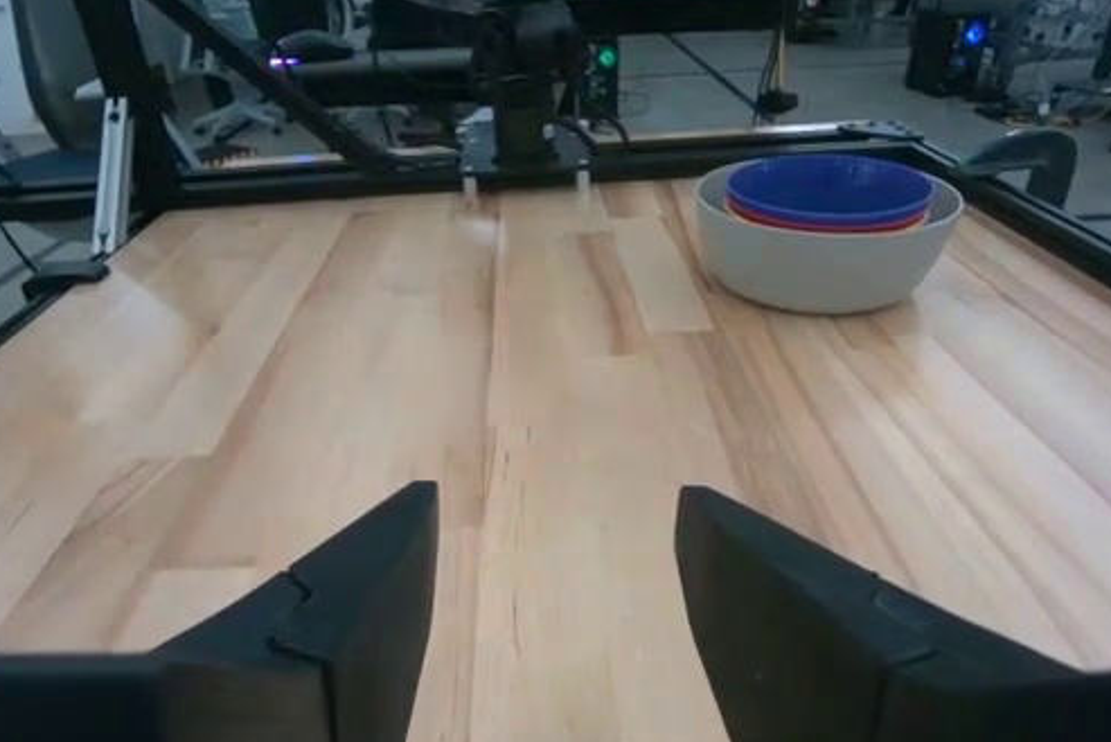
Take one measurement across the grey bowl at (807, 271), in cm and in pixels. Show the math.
True size ≈ 14.0 cm
Edges: (701, 234), (942, 249)
Size in pixels = √((942 - 701)² + (249 - 234)²) = 241 px
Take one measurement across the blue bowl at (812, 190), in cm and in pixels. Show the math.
True size ≈ 12.3 cm
Edges: (729, 190), (931, 190)
Size in pixels = 931 - 729 = 202 px
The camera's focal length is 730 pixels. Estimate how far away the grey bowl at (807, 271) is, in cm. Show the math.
Depth = focal length · true size / size in pixels = 730 · 14.0 / 241 = 42.4 cm
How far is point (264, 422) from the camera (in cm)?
38.6
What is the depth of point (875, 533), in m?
0.295
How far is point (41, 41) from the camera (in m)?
2.039
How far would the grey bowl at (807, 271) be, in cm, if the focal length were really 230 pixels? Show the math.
Depth = focal length · true size / size in pixels = 230 · 14.0 / 241 = 13.4 cm
